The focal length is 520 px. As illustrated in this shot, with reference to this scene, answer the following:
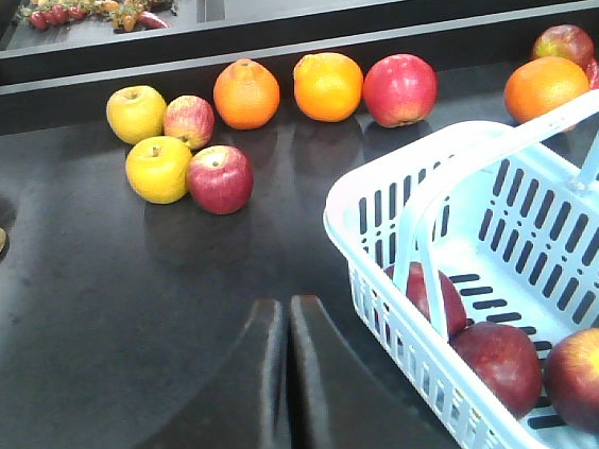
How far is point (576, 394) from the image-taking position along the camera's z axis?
397 millimetres

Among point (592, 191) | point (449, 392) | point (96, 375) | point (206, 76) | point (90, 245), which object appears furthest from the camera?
point (206, 76)

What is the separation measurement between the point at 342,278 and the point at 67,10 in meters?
0.799

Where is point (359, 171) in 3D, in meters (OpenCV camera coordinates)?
(0.050, -0.044, 0.438)

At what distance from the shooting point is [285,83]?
2.506 ft

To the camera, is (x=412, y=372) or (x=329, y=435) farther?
(x=412, y=372)

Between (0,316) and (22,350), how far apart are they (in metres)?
0.057

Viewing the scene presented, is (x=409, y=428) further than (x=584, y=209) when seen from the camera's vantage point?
No

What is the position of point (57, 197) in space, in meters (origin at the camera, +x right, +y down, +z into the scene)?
(-0.307, -0.034, 0.665)

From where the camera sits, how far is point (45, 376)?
0.498 metres

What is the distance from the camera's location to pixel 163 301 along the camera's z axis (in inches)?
21.45

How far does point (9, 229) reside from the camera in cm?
63.4

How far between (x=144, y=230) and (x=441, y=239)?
13.12 inches

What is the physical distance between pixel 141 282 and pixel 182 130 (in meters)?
0.214

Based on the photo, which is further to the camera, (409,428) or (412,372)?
(412,372)

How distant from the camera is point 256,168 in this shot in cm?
67.6

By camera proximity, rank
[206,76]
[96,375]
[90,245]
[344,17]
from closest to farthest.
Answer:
1. [96,375]
2. [90,245]
3. [206,76]
4. [344,17]

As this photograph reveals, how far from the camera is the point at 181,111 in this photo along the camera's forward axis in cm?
67.0

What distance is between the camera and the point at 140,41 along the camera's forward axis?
2.609 feet

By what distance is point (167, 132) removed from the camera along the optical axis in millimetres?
678

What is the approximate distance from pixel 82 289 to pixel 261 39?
47.3 cm

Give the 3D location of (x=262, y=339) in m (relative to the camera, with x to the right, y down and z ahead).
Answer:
(-0.007, 0.021, 0.096)

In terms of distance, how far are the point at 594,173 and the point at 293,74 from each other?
45.8 centimetres
